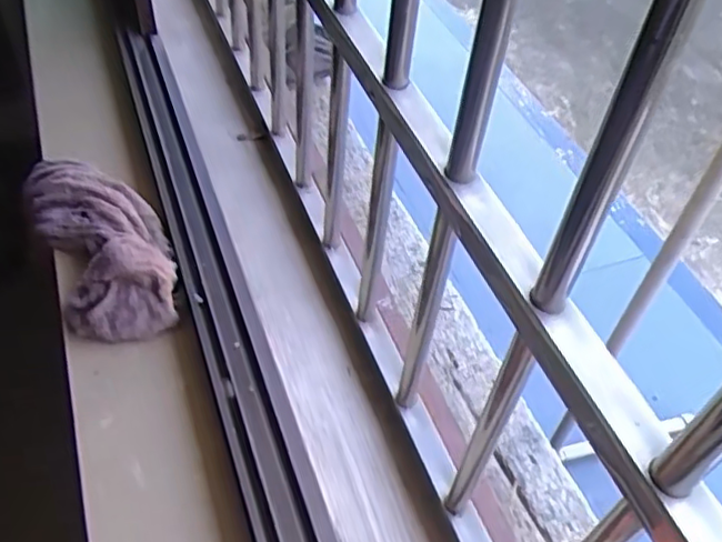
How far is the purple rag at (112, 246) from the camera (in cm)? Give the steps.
Edge pixels: (73, 160), (136, 340)
Real span: about 20.6 cm
Span in the image = sqrt((136 - 73)^2 + (340 - 160)^2) = 191 px
Focal length: about 680 px
Depth = focal length * real span / span in the image = 680 * 20.6 / 191 = 73.3 cm
